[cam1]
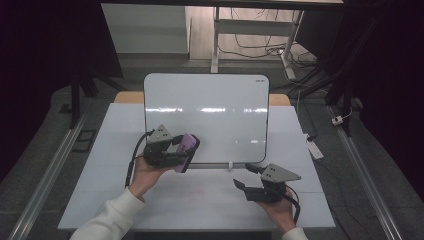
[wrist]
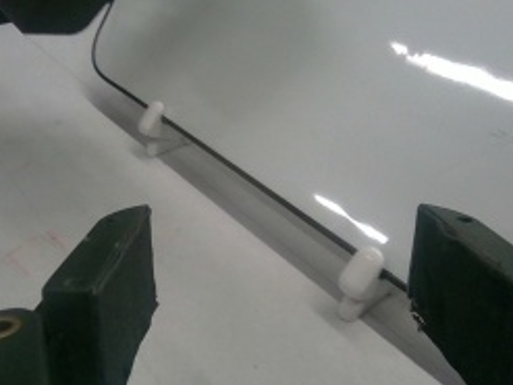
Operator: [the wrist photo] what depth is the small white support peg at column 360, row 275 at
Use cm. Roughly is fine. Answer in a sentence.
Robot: Relative to the camera, the small white support peg at column 360, row 275 sits at a depth of 19 cm.
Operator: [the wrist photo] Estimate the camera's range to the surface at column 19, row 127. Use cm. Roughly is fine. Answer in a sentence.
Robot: From the lens, the surface at column 19, row 127 is about 33 cm away.
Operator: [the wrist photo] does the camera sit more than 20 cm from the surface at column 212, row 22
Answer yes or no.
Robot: Yes.
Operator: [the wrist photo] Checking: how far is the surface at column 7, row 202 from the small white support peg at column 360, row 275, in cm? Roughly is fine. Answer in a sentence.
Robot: The distance separating the surface at column 7, row 202 and the small white support peg at column 360, row 275 is roughly 20 cm.
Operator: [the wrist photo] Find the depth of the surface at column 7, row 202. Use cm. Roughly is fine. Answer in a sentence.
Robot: The camera's distance to the surface at column 7, row 202 comes out to 26 cm.
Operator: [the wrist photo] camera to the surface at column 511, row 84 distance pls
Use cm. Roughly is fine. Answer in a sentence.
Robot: The depth of the surface at column 511, row 84 is 18 cm.
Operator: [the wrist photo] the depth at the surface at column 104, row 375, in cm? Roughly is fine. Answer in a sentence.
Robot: The distance between the lens and the surface at column 104, row 375 is 7 cm.
